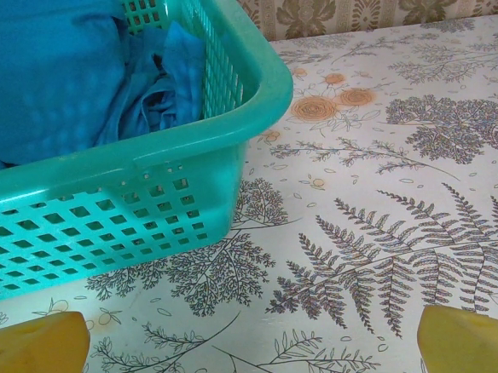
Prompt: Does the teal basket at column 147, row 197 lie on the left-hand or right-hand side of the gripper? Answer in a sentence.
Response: With the gripper as reference, the teal basket at column 147, row 197 sits to the left.

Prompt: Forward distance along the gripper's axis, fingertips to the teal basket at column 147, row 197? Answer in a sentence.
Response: Counting only the direction the gripper points, the teal basket at column 147, row 197 is ahead of the jaw tips by 5.9 cm.

